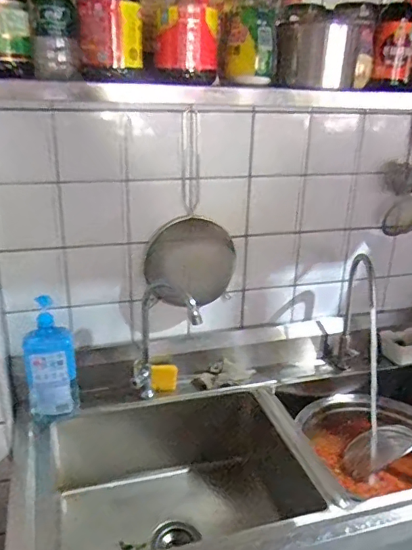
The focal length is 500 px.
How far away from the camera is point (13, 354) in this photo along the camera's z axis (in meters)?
1.20

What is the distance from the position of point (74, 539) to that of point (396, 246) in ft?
3.73

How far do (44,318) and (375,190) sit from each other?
0.91 m

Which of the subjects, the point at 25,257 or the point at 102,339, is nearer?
the point at 25,257

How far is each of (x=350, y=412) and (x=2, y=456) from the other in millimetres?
866

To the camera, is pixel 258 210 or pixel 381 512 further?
pixel 258 210

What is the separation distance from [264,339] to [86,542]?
67.4 cm

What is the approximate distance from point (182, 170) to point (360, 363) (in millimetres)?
732

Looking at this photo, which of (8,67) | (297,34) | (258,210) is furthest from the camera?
(258,210)

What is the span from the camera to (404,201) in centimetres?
138.2

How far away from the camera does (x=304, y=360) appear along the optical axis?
143.1 cm

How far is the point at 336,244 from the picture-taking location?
1.41 metres

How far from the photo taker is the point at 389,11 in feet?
3.16

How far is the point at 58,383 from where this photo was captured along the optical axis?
3.668 ft

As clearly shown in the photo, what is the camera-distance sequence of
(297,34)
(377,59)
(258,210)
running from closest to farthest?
(297,34) < (377,59) < (258,210)

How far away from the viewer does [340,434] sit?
1.32 meters

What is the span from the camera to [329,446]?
131.7cm

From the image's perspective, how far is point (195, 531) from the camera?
3.781ft

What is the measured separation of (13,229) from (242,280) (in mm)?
583

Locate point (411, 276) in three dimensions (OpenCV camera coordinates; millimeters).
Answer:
(607, 4, 1475)

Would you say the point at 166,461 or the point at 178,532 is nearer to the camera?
the point at 178,532

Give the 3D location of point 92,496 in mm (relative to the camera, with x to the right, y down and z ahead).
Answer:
(-275, 536, 1200)

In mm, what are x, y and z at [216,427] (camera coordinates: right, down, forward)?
(29, 440, 1429)
